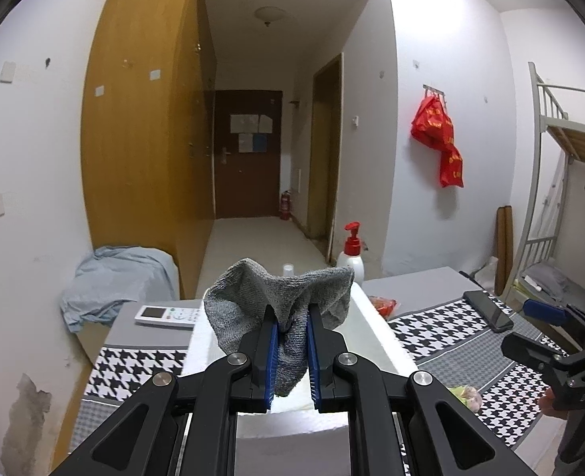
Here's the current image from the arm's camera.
Q: distance from camera to point 292,115, in meters? Format: JSON
A: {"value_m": 3.54}
Q: Please compare point 327,206 and point 481,168 and say which is nearer to the camera. Format: JSON
A: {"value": "point 481,168"}
Q: What's the range from the camera to point 217,301, in meters? Format: JSON
A: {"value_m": 0.11}
Q: Would point 333,377 be more than 0.12 meters from the camera in this shot? Format: JSON
A: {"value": false}
Q: need distance point 292,115 to point 386,100
I need it in meters. Format: JSON
A: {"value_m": 2.54}
